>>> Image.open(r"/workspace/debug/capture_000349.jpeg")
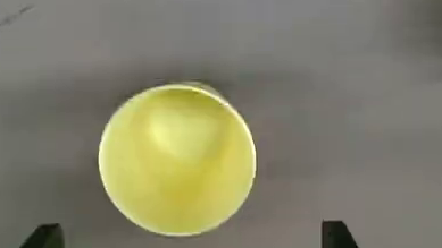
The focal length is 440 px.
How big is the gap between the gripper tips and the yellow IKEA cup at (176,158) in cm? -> ~13.7 centimeters
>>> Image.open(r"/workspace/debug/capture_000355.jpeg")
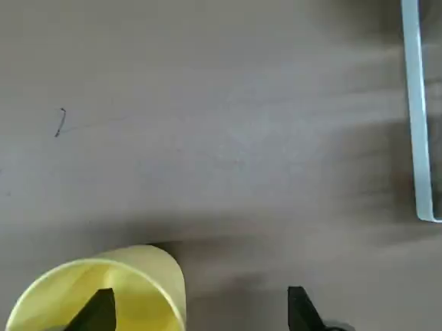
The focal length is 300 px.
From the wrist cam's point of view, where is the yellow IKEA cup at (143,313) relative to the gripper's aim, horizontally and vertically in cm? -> 4.4 centimeters to the left, then 3.6 centimeters down
